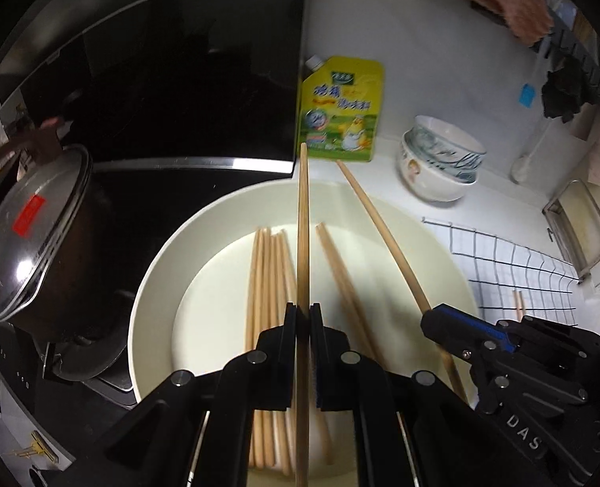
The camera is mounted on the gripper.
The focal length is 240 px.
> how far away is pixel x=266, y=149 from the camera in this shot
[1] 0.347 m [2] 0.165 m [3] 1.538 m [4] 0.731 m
1
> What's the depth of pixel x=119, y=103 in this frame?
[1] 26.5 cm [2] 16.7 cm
1
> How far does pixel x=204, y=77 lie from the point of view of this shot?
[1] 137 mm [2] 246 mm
2
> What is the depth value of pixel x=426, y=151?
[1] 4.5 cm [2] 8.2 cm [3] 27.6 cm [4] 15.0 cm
3
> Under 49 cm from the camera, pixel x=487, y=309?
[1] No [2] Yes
2
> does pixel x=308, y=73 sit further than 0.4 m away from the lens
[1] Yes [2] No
2
